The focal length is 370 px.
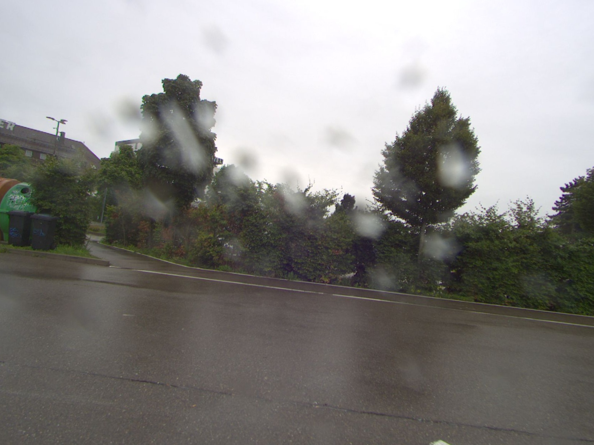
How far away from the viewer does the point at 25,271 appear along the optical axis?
24.0 feet

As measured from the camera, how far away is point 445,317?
792 cm

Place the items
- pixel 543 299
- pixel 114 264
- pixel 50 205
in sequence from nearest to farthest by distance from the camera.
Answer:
pixel 114 264 → pixel 50 205 → pixel 543 299

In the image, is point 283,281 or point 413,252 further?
point 413,252

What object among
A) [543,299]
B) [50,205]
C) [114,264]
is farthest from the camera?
[543,299]

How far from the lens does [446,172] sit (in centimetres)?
1181

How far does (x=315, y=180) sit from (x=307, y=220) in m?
1.56

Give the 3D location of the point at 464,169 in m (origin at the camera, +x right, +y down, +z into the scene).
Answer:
(5.22, -1.59, 11.34)

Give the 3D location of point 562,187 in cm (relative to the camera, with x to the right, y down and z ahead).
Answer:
(3368, -426, 4593)

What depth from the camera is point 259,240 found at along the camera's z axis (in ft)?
37.0

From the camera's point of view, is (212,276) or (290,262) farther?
(290,262)

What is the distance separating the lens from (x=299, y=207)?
11.4 metres

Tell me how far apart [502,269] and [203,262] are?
946 cm

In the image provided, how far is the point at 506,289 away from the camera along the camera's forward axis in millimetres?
11392

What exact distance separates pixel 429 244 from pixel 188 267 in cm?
782

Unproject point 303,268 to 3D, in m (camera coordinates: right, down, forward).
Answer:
(0.21, 1.39, 11.34)

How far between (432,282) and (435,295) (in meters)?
0.46

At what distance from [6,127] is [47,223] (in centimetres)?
6136

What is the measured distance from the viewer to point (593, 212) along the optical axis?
12.7 metres

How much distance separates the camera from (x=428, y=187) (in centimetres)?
1118

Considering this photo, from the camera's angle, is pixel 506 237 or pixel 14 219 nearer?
pixel 14 219

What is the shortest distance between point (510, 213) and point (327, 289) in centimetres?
647

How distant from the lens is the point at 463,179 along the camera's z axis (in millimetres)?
11263
